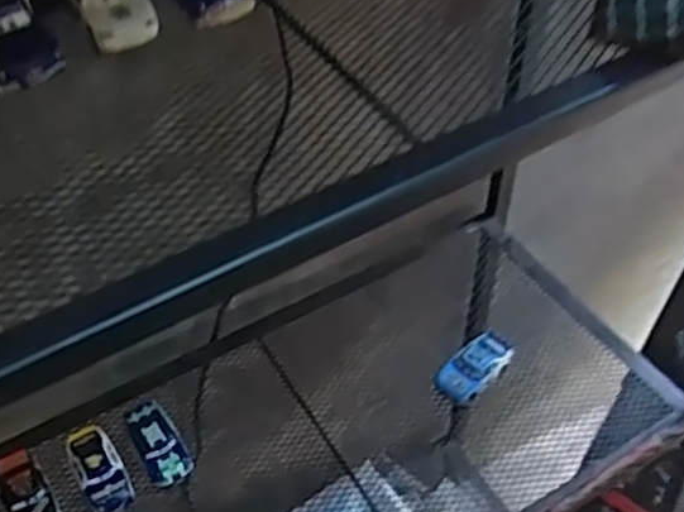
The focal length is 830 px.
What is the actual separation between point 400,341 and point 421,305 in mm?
51

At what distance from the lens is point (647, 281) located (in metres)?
1.07

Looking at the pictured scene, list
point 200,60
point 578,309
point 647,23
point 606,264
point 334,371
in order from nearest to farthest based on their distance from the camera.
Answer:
point 647,23, point 200,60, point 578,309, point 334,371, point 606,264

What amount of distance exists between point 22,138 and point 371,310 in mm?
462

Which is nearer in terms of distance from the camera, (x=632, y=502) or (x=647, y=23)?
(x=647, y=23)

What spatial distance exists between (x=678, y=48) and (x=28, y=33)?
0.30 metres

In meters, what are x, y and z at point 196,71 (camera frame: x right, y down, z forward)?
(-0.100, -0.127, 0.568)

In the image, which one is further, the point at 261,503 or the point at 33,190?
the point at 261,503

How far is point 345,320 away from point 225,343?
0.614 feet

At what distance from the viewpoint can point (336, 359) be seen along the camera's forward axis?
0.92 meters

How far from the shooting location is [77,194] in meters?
0.59

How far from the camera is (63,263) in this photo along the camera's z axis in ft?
1.83

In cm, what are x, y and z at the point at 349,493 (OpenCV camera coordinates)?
(0.9, 27.4, 97.2)

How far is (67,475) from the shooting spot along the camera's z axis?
2.155ft

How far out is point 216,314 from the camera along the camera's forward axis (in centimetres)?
74.8

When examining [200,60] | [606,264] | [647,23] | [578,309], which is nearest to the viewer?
[647,23]

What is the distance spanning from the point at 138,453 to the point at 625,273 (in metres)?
0.67

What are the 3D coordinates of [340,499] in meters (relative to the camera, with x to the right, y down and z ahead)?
(-0.002, 0.282, 0.971)

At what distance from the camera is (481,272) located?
907mm

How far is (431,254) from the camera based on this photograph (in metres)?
0.90

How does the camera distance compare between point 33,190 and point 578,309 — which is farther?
point 578,309

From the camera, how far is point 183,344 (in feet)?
2.44

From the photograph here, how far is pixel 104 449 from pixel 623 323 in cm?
69.8
